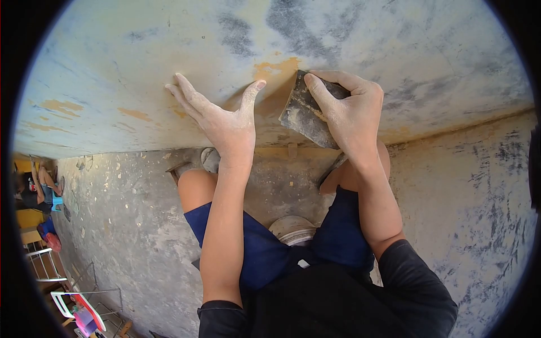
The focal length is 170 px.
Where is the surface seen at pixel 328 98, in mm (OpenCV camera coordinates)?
(61, -84, 189)

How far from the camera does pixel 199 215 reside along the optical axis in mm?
313

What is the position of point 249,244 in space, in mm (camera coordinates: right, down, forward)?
(-60, 163, 349)

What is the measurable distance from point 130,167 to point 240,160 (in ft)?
3.376

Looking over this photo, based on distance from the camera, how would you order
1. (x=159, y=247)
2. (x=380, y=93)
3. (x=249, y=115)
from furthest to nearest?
1. (x=159, y=247)
2. (x=249, y=115)
3. (x=380, y=93)

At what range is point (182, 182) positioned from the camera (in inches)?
12.89

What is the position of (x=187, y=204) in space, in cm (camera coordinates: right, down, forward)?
(-18.4, 7.2, 31.6)

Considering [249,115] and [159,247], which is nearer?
[249,115]

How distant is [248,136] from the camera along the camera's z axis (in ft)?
0.830

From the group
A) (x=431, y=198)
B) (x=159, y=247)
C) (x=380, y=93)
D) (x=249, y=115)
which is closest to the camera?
(x=380, y=93)

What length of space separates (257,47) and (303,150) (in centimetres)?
71.5

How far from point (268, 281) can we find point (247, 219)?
0.158 m

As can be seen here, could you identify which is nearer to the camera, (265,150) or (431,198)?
(431,198)

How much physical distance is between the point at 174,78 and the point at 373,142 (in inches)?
11.40

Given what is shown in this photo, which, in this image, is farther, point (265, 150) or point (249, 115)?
point (265, 150)

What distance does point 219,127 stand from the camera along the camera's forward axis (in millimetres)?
226

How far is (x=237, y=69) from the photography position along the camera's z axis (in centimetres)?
21.0

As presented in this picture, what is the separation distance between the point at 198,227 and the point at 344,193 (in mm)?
358

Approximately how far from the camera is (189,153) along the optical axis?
0.837 meters

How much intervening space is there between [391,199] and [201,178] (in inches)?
14.34

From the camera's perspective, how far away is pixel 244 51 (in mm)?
172

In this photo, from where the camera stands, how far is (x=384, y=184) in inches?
9.06

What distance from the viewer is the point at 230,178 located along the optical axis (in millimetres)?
263
